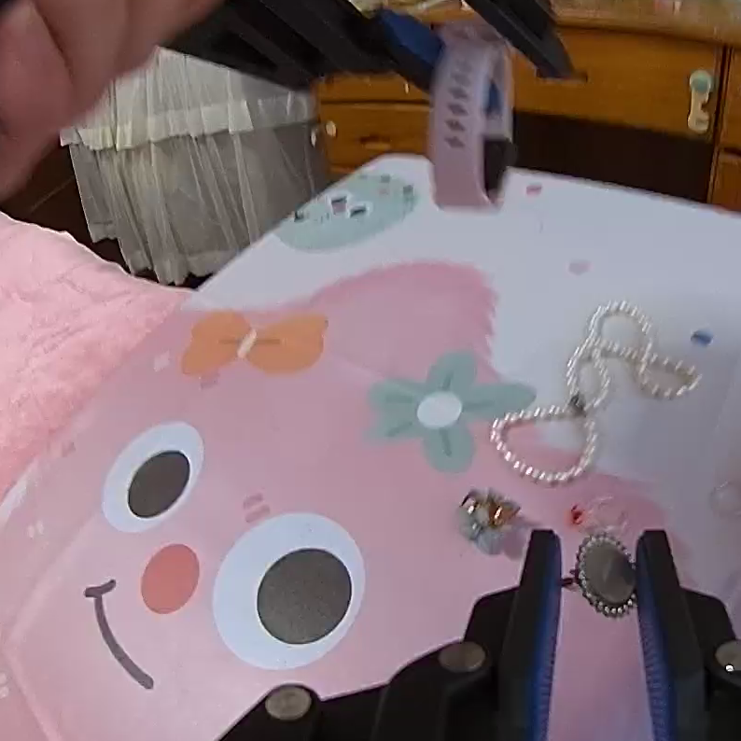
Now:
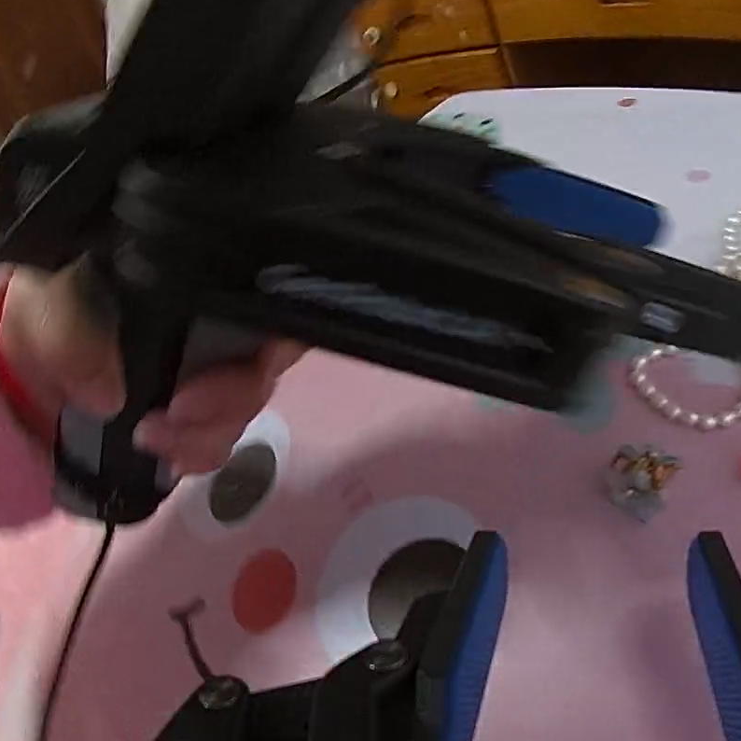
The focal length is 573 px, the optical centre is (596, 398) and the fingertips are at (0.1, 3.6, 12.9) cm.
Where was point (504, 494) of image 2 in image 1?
[376, 518]
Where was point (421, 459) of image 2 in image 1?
[311, 481]
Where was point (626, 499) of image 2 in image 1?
[471, 532]
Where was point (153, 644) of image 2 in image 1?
[67, 617]
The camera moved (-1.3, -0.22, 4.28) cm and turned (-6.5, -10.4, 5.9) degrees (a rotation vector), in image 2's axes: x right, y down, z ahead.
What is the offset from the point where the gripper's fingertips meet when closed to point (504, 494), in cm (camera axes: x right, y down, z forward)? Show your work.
Same point in image 1: (376, 518)
Lens distortion: too large to triangulate
Depth by eye ≈ 18.3 cm
Right of the camera = (x - centre x) × depth / focal length = (504 - 596) × 18.3 / 573 = -2.9 cm
Down from the camera = (y - centre y) × depth / focal length = (494 - 398) × 18.3 / 573 = 3.1 cm
From the fingertips = (right, down, depth) - fingertips = (-2.9, 3.1, 18.3) - (0.1, 3.6, 12.9) = (-3.0, -0.5, 5.4) cm
Is that point where the fingertips would close? no
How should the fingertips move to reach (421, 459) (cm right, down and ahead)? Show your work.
Same point in image 1: (311, 481)
Lens distortion: too large to triangulate
Depth by eye ≈ 19.8 cm
Right of the camera ≈ -6.3 cm
Down from the camera ≈ 2.2 cm
From the fingertips = (right, down, depth) - fingertips = (-6.3, 2.2, 19.8) - (0.1, 3.6, 12.9) = (-6.4, -1.4, 6.9) cm
Is that point where the fingertips would close? no
